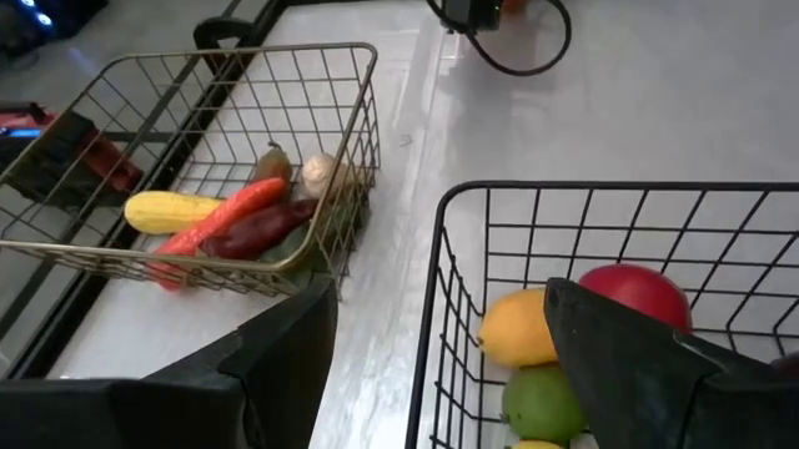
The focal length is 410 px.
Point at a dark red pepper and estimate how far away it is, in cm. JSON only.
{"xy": [256, 235], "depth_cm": 32.9}
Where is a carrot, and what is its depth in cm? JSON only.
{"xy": [262, 193], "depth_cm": 36.1}
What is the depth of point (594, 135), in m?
0.41
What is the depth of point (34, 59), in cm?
268.0
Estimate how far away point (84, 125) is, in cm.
146.9
